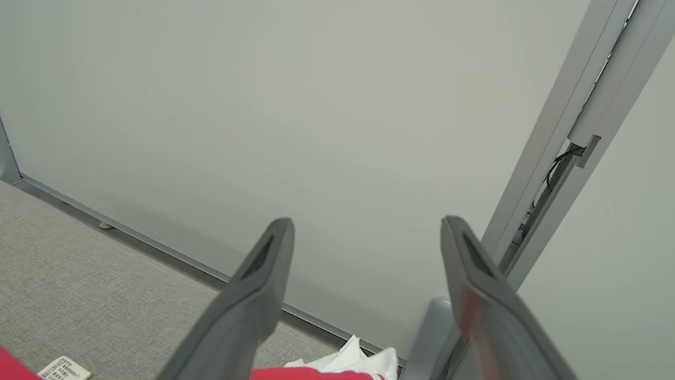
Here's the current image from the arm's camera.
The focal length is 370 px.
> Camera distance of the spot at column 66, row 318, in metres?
About 0.237 m from the camera.
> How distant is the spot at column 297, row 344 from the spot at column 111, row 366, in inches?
Somewhere around 4.4 in.
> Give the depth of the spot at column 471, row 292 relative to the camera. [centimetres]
The spot at column 471, row 292 sits about 7.8 cm away.
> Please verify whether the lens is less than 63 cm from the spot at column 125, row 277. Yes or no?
Yes.
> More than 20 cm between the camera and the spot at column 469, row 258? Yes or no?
No.
